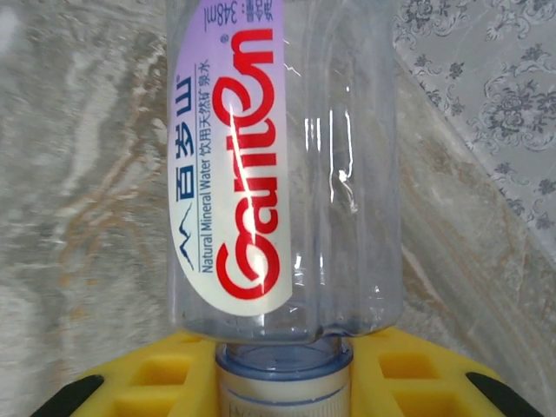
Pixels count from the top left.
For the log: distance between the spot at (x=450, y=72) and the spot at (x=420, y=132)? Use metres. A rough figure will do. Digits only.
0.07
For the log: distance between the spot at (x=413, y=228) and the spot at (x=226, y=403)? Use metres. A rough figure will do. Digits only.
0.18
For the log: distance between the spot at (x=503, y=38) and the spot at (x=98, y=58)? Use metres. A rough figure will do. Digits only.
0.27
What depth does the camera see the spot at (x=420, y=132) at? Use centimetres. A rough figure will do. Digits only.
26
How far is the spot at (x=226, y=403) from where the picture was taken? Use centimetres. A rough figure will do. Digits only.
7
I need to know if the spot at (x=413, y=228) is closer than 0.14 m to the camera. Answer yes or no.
No
